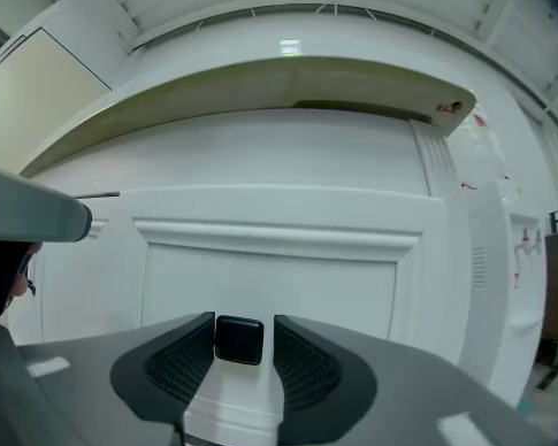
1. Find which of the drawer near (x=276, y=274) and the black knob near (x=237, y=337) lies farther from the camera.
the drawer
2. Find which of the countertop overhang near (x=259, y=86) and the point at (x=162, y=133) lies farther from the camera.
the point at (x=162, y=133)
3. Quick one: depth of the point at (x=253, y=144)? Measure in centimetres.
15.7 cm
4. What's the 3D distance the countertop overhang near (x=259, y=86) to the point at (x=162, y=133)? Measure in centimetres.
12.5 cm
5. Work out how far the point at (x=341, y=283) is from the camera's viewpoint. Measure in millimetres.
127 mm
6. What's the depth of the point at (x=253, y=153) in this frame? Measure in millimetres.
155 mm
